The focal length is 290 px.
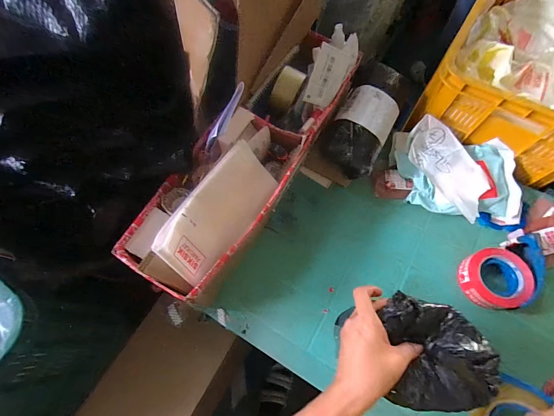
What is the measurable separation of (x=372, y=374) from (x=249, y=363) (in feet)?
2.96

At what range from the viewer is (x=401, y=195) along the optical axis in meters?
0.66

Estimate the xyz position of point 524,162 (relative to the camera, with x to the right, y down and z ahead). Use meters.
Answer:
(0.539, -0.098, 0.626)

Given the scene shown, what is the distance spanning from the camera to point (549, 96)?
24.26 inches

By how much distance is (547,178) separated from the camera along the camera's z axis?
0.62 m

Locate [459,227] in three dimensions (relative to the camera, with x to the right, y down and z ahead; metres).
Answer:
(0.400, 0.042, 0.630)

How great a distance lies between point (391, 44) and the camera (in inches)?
52.45

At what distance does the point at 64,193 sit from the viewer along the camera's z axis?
44.5 centimetres

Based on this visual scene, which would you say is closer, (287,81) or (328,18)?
(287,81)

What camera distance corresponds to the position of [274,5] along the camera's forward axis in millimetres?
519

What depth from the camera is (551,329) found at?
55.1 centimetres

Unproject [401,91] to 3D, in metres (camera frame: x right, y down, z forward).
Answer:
(0.726, -0.676, 1.676)

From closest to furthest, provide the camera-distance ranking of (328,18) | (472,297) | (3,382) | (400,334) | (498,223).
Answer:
(400,334) → (3,382) → (472,297) → (498,223) → (328,18)

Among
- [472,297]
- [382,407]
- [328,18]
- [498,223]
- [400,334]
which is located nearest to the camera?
[400,334]

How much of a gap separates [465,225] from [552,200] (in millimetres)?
193

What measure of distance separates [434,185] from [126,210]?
25.18 inches

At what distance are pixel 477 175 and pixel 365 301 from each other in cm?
44.2

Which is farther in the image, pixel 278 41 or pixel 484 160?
pixel 484 160

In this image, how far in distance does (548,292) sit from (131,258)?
0.80 m

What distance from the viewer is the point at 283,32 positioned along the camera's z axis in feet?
1.85

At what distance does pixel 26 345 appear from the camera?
0.41m

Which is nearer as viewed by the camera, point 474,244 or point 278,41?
point 278,41

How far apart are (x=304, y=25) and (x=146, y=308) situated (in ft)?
2.44
